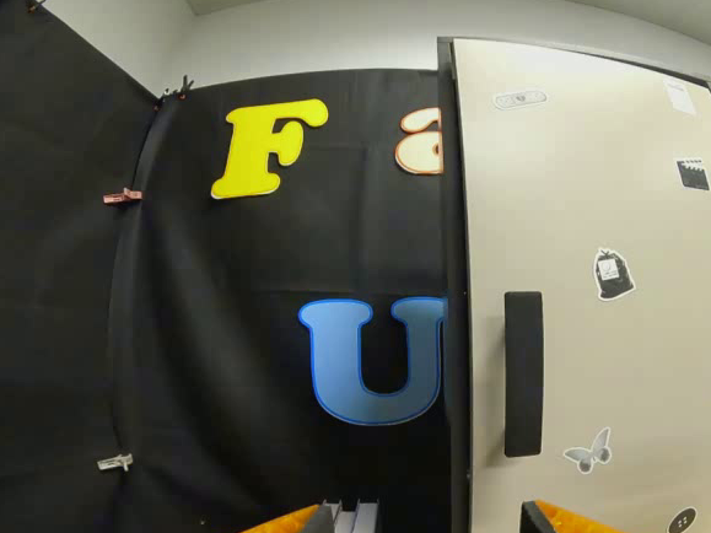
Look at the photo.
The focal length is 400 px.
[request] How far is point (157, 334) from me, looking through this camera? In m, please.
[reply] The distance from the camera to point (157, 334) is 0.855 metres.
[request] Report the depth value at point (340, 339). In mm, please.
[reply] Relative to the camera, point (340, 339) sits at a depth of 804 millimetres.
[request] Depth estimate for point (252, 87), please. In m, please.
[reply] The depth of point (252, 87) is 1.000 metres.
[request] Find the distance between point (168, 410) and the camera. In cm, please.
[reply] Point (168, 410) sits 81.4 centimetres from the camera.
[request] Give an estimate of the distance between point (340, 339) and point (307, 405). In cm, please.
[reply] Point (307, 405) lies at a distance from point (340, 339) of about 17.9 centimetres.
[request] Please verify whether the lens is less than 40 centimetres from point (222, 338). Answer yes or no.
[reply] no
